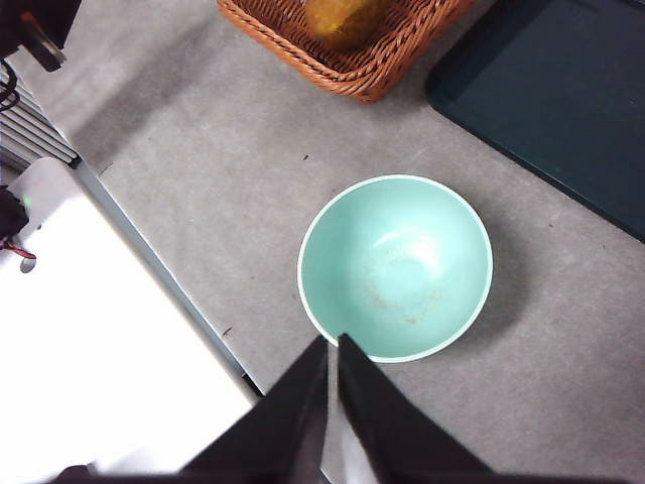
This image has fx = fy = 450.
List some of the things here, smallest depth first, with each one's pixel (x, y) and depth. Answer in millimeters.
1. brown wicker basket: [368, 74], 323 mm
2. mint green bowl: [400, 265], 329 mm
3. dark tray: [556, 87], 340 mm

